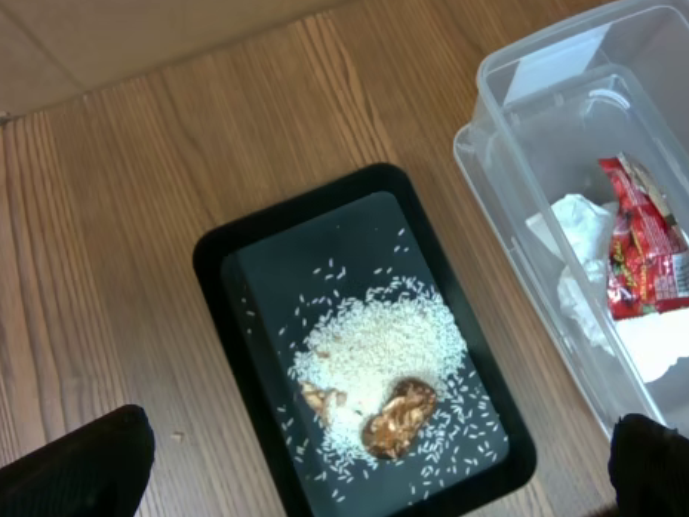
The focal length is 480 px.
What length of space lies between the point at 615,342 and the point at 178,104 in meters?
0.418

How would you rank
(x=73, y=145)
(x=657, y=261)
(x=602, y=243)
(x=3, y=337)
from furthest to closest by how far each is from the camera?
(x=73, y=145) → (x=3, y=337) → (x=602, y=243) → (x=657, y=261)

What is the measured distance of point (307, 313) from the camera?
41.0 centimetres

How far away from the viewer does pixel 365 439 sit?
15.05 inches

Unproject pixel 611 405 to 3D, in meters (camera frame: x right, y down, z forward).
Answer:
(0.217, 0.120, 0.372)

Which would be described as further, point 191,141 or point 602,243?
point 191,141

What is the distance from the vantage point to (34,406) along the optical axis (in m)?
0.411

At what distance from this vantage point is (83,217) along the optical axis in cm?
44.3

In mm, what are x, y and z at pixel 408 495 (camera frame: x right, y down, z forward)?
(51, 188, 375)

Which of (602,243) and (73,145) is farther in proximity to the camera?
(73,145)

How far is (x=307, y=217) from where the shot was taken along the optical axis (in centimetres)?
42.6

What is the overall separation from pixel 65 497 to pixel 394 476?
34.5cm

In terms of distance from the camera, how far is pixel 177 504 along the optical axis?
1.267 feet

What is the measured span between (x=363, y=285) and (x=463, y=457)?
162mm

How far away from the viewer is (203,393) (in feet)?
1.322

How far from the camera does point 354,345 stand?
40.1 cm

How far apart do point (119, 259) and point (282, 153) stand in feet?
0.555

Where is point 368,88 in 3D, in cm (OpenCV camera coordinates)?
(2.3, -16.0, 45.3)

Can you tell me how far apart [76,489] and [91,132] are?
0.455 m

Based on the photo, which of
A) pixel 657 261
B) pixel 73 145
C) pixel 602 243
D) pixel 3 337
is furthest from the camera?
pixel 73 145

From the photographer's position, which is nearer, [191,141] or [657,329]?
[657,329]

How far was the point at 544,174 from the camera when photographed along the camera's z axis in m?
0.424

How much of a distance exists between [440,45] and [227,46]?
20.5 centimetres
